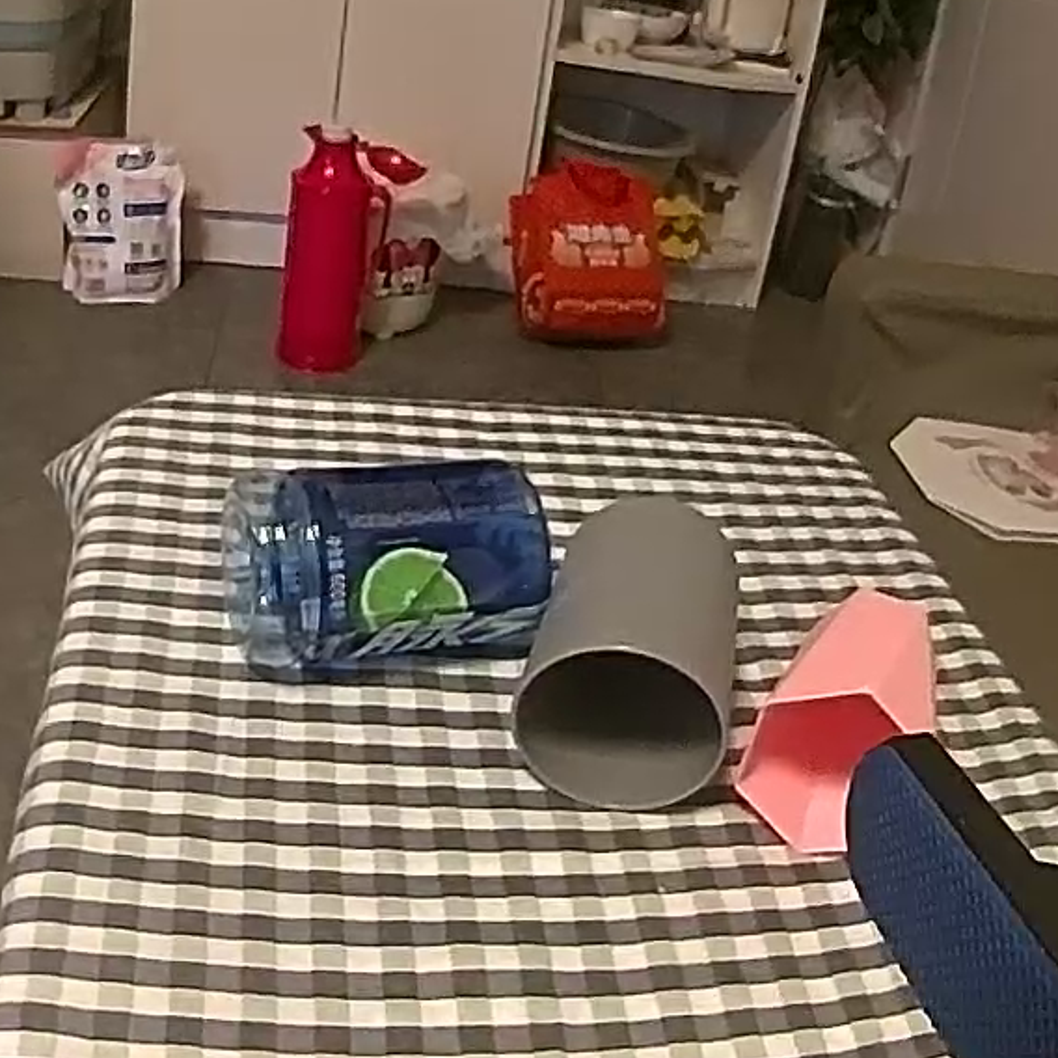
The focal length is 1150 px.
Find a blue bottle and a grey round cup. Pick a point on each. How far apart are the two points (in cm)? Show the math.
Blue bottle: pixel (347, 563), depth ~ 38.5 cm
Grey round cup: pixel (606, 714), depth ~ 40.0 cm
Difference across the image ~ 11.0 cm
Depth difference = 40.0 - 38.5 = 1.5 cm
Total distance = sqrt(difference across the image**2 + depth difference**2) = sqrt(11.0**2 + 1.5**2) = 11.1 cm
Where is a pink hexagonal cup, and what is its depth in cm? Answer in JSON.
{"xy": [855, 688], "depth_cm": 33.4}
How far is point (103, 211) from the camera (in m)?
1.794
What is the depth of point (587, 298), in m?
1.813
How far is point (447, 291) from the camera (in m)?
2.000
